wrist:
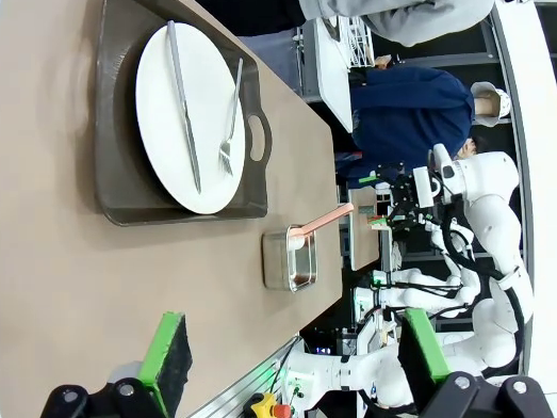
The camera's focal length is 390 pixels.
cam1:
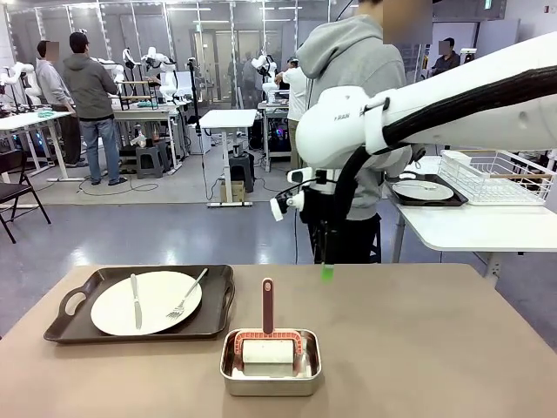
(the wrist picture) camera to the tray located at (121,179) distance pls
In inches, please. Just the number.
15.1

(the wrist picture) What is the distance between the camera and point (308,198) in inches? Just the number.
39.6

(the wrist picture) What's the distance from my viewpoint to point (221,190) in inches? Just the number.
21.5

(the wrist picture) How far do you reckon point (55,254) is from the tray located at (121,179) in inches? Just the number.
4.5

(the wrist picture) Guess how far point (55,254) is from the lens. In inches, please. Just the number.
11.8

